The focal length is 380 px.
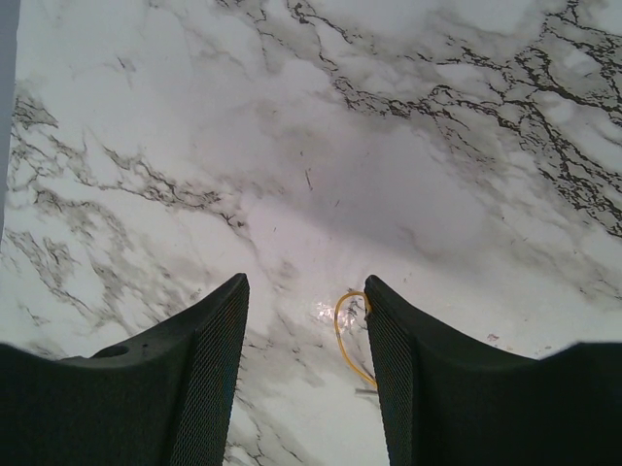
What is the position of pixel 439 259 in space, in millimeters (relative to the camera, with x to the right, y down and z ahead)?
(54, 11, 160)

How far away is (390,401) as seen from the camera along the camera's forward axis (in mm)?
106

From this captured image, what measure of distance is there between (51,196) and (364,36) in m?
0.217

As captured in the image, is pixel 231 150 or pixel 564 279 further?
pixel 231 150

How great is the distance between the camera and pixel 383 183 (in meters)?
0.163

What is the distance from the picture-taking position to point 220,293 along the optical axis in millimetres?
122

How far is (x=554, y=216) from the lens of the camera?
5.57 inches

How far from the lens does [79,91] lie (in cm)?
21.7

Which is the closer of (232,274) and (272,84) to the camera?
(272,84)

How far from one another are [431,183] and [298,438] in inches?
6.04

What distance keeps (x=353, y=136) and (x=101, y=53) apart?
150 millimetres

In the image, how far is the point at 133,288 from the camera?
232mm

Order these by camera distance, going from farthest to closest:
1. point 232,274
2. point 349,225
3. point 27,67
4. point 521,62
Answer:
point 27,67 → point 232,274 → point 349,225 → point 521,62

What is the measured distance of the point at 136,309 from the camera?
0.771 ft

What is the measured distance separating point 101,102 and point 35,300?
6.26 inches

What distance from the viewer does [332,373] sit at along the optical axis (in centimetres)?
19.1

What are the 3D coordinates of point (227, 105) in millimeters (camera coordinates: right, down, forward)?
(-40, -62, 183)
